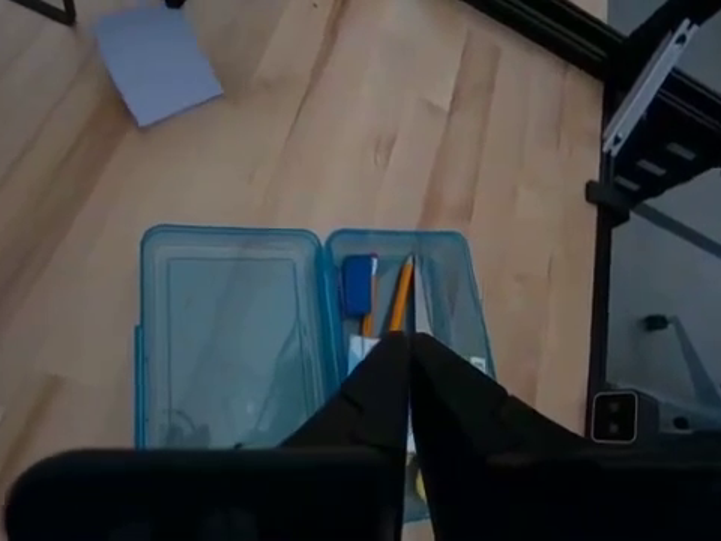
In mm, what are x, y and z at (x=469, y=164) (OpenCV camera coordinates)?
(108, -105, 480)

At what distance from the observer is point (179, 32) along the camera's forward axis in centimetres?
40.9

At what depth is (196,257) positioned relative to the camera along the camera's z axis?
1.164 feet

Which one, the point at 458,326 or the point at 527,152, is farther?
the point at 527,152

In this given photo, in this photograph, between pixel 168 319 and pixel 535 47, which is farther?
pixel 535 47

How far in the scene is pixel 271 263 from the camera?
1.226 ft

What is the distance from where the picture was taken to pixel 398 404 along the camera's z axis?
0.07 metres

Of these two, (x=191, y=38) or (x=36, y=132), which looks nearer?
(x=36, y=132)

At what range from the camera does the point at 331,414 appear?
0.07 meters

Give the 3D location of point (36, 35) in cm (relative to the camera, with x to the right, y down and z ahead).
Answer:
(-24.3, -17.6, 36.7)

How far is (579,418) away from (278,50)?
0.43 m

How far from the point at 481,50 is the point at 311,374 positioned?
0.41 metres

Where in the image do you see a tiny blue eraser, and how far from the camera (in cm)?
(358, 281), 38.4 cm

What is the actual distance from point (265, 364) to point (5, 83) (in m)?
0.27

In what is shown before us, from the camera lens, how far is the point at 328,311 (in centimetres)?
37.1

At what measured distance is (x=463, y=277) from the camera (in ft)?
1.42

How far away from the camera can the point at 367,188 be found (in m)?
0.43

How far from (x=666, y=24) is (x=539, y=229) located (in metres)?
0.29
